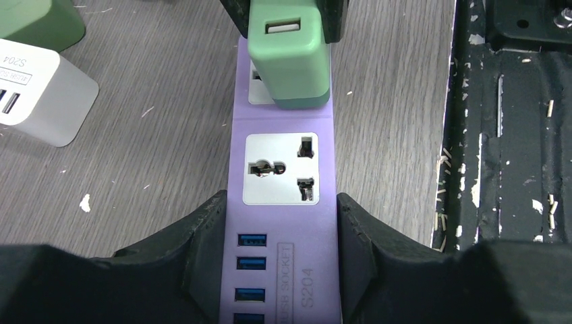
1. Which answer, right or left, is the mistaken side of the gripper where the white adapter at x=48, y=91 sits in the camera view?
Right
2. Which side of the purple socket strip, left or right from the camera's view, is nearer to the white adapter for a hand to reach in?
Left
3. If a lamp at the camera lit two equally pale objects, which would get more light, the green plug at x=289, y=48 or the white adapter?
The green plug
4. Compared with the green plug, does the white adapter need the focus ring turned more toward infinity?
Yes
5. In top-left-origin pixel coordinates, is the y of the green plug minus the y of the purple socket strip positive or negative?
Negative
